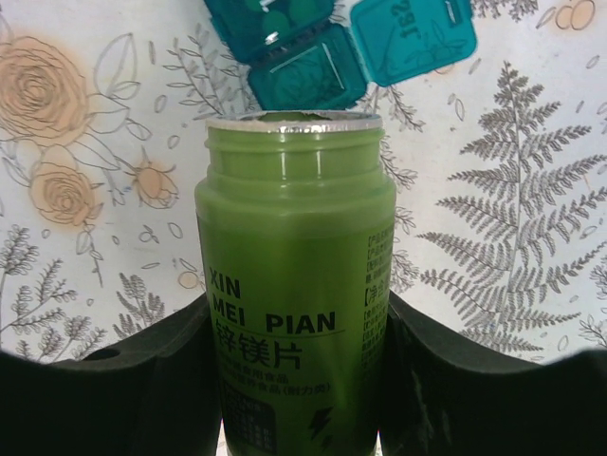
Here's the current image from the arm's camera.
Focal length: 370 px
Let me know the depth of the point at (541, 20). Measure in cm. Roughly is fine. approx. 15 centimeters
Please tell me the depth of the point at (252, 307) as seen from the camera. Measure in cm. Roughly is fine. approx. 8 centimeters
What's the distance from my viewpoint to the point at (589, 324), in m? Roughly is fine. approx. 0.21 meters
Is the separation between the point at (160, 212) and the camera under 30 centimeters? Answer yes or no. yes
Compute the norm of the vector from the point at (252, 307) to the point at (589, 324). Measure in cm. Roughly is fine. approx. 22 centimeters
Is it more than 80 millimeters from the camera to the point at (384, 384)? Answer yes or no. yes
